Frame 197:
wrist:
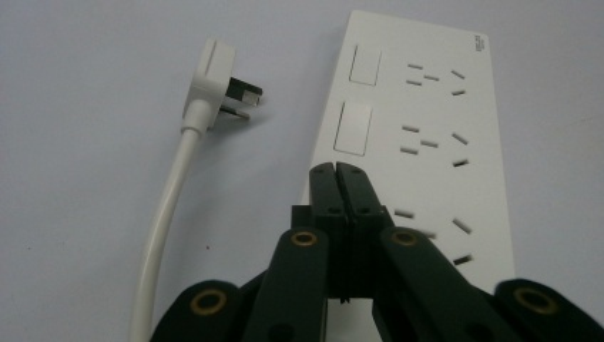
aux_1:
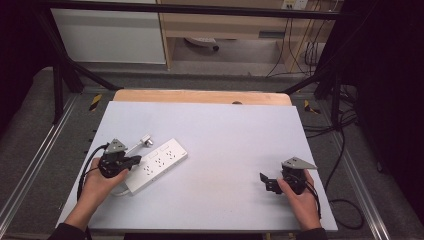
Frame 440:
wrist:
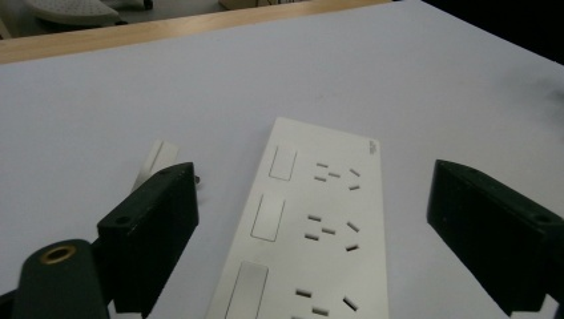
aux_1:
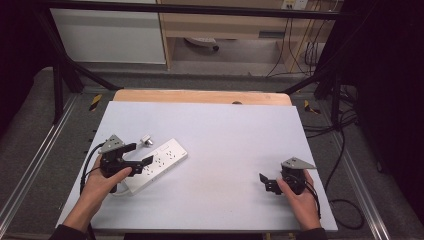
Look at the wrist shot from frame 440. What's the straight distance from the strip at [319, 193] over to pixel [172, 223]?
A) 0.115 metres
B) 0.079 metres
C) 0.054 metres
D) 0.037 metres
A
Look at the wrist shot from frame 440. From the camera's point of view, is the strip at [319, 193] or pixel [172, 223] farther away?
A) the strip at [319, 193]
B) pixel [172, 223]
A
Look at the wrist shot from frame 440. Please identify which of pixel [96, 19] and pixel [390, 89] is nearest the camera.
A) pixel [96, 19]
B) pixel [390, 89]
B
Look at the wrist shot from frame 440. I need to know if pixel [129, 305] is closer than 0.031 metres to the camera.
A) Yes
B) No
B
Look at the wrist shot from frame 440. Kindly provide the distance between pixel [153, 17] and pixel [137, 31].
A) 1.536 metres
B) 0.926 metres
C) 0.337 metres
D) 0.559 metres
A
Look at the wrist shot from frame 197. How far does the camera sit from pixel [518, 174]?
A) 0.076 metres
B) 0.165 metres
B
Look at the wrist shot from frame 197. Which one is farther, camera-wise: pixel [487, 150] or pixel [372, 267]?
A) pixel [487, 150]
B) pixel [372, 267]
A
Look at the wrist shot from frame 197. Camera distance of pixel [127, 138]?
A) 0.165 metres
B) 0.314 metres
A
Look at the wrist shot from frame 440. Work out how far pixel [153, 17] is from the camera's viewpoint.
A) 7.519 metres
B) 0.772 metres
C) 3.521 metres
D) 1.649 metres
D
